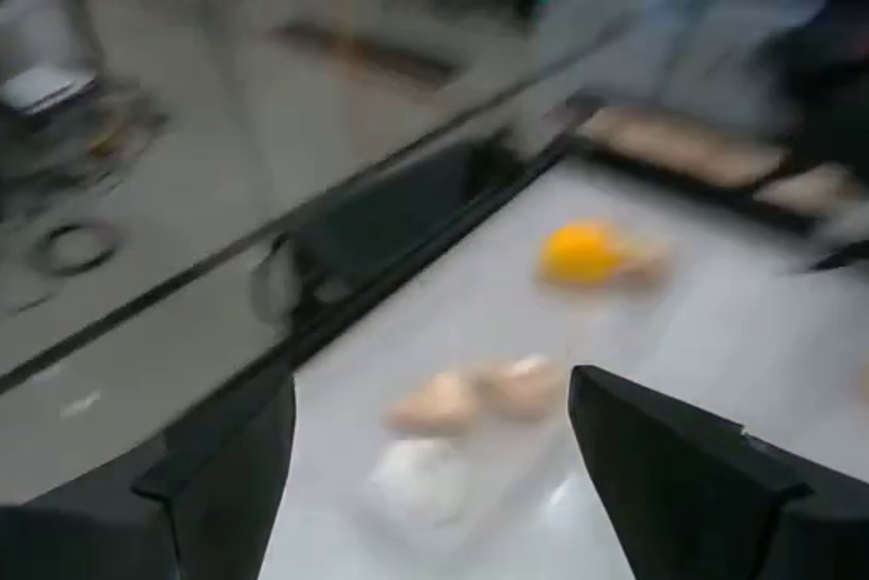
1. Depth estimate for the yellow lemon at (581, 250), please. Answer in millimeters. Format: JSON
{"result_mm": 475}
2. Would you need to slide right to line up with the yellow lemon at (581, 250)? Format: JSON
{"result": true}
